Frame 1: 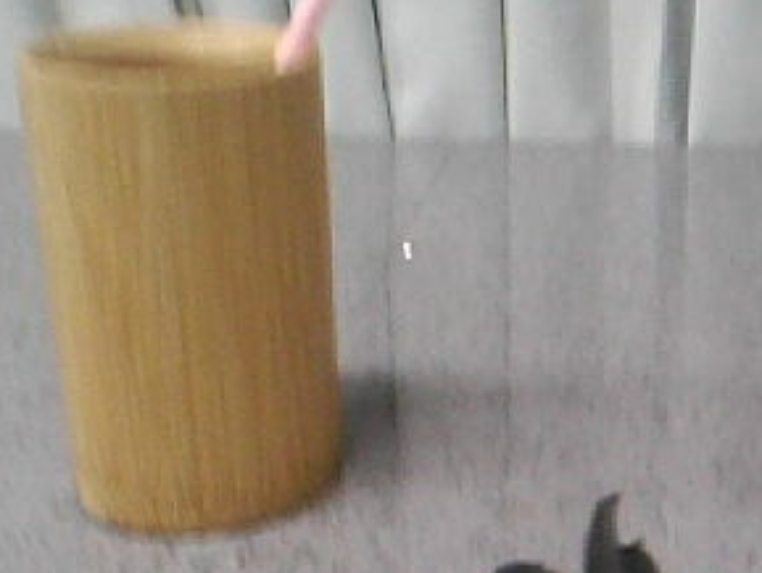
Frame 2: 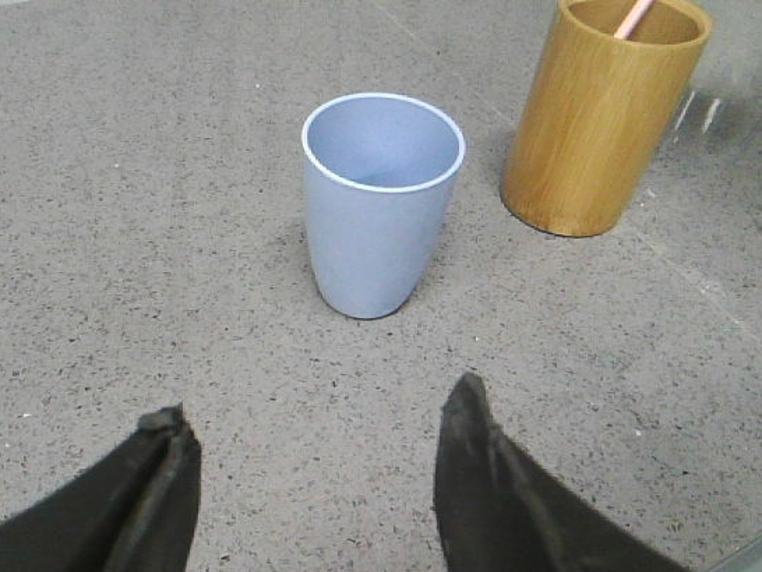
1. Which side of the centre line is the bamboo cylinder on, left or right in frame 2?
right
